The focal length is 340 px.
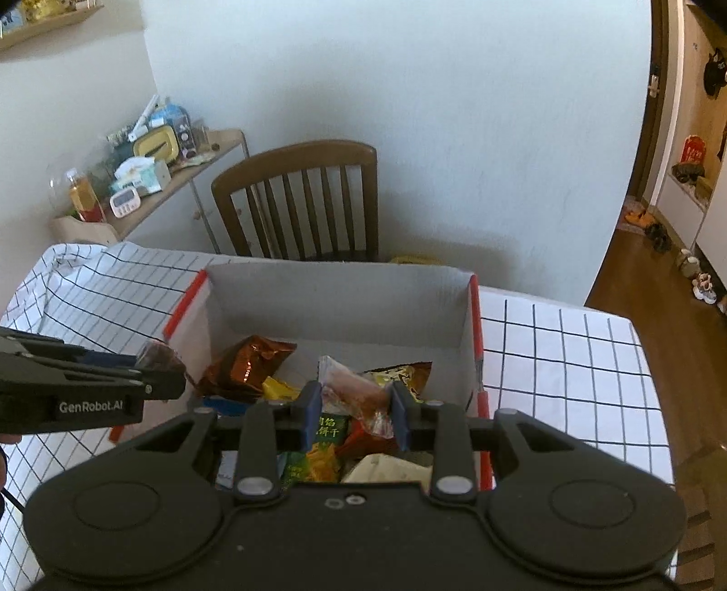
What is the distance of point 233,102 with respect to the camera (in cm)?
92.0

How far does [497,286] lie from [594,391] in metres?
0.952

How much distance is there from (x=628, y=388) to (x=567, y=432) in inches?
4.25

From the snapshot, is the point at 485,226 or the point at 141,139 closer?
the point at 141,139

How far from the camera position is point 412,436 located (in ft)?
0.307

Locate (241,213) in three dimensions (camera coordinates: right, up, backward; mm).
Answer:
(-349, 290, -950)

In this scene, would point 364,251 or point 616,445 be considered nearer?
point 616,445

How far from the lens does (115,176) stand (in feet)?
2.323

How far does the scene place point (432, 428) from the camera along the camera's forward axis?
9.3cm

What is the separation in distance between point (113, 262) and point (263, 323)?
0.461 metres

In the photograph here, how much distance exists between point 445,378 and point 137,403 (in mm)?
285

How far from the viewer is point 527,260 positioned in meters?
1.081

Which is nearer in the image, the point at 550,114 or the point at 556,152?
the point at 550,114

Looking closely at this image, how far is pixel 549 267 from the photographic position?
107.1cm

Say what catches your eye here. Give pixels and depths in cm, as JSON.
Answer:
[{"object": "side shelf", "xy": [179, 182], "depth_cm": 78.5}]

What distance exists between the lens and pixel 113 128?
774 millimetres

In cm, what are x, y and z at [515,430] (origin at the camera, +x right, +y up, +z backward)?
(4.0, -3.1, -7.6)

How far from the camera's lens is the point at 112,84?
2.295 feet
